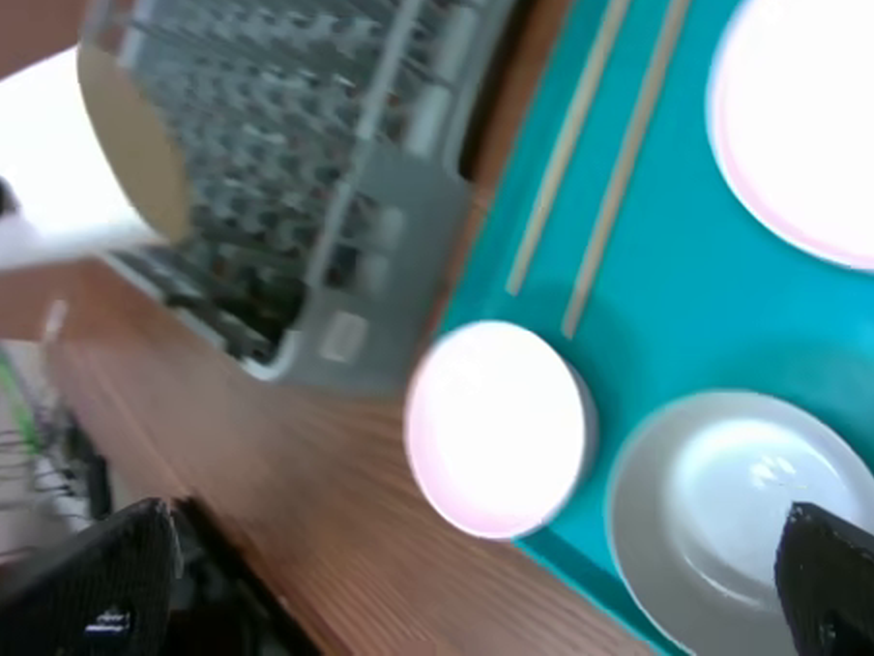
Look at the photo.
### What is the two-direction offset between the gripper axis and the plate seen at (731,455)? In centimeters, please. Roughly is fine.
13 right; 13 down

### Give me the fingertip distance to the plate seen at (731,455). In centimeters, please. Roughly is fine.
26

